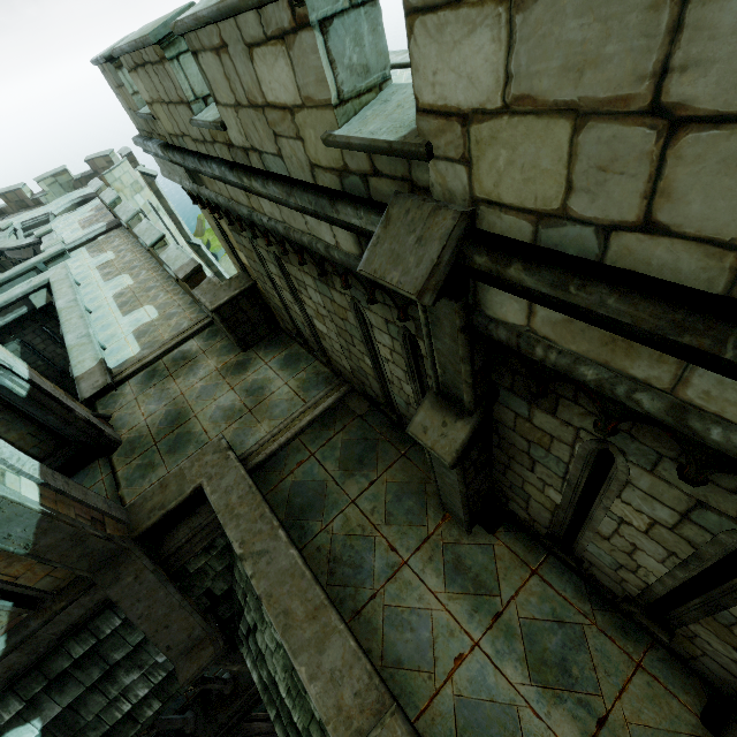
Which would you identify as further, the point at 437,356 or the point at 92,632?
the point at 92,632

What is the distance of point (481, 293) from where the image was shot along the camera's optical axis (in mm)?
2459

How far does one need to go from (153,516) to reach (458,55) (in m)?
7.29

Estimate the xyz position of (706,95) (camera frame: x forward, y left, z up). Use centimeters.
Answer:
(111, -102, 83)

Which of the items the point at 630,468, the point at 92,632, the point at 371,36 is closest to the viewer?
the point at 371,36

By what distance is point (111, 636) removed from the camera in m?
6.22

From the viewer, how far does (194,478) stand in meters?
6.58

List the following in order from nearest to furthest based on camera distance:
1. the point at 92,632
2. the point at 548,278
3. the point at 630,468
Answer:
the point at 548,278 → the point at 630,468 → the point at 92,632

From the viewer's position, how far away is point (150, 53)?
14.1ft

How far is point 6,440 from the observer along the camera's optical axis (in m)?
7.19

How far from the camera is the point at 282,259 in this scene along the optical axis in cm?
612

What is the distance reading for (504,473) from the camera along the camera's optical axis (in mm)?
4586

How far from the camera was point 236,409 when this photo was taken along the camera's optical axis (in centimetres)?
830

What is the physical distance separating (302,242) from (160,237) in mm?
10379

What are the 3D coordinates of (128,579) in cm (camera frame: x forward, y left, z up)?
(585, 381, -336)

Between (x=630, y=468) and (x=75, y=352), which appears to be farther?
(x=75, y=352)

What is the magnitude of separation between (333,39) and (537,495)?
460cm

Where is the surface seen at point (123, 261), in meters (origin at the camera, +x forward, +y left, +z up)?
(16.45, 10.93, 4.76)

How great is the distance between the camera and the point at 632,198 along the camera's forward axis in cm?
144

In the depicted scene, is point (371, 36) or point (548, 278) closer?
point (548, 278)

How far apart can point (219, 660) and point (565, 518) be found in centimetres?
664

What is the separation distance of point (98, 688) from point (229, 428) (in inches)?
183

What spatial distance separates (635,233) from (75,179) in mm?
36470
